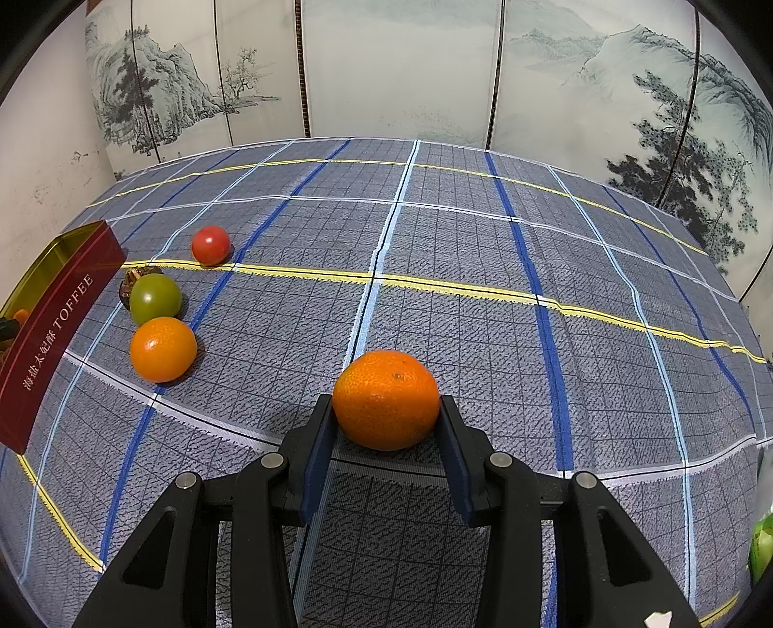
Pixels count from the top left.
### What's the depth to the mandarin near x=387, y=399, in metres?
Looks like 0.099 metres.

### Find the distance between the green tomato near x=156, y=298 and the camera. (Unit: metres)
The green tomato near x=156, y=298 sits about 0.139 metres away.

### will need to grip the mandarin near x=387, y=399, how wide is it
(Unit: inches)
Somewhere near 1.5 inches.

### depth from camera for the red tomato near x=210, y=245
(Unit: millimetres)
Around 179 millimetres.

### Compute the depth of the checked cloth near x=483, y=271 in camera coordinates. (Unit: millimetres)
Around 188 millimetres.

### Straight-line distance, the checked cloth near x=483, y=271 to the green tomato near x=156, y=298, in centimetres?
Approximately 21.0 centimetres.

